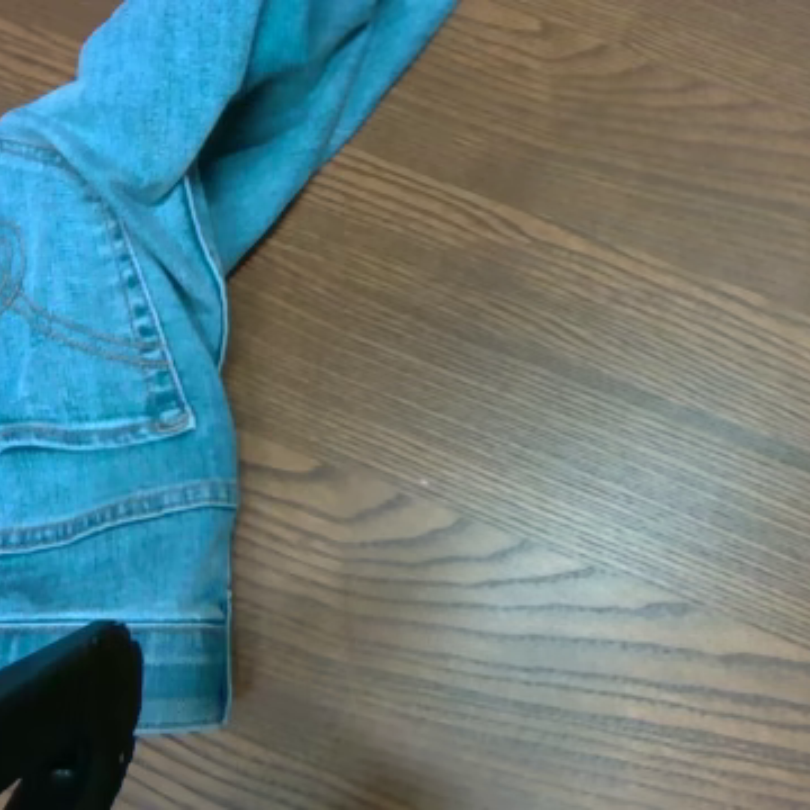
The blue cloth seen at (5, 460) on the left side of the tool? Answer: yes
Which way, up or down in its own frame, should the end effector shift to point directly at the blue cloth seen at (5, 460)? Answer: down
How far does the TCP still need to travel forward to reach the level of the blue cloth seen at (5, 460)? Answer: approximately 181 millimeters
